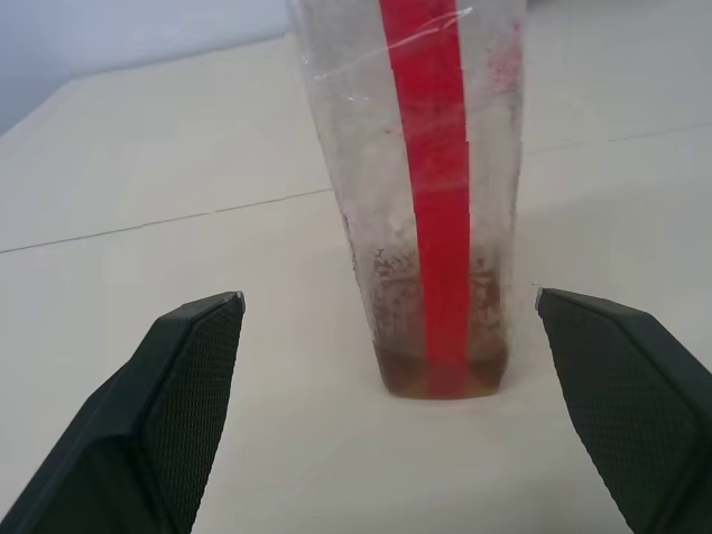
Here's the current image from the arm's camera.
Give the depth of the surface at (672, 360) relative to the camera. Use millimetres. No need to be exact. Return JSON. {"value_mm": 65}
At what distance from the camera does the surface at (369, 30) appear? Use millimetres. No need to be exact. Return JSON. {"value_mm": 85}
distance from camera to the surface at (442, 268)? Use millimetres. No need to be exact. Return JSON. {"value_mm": 118}
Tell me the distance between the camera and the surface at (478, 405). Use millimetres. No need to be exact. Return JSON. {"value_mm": 149}
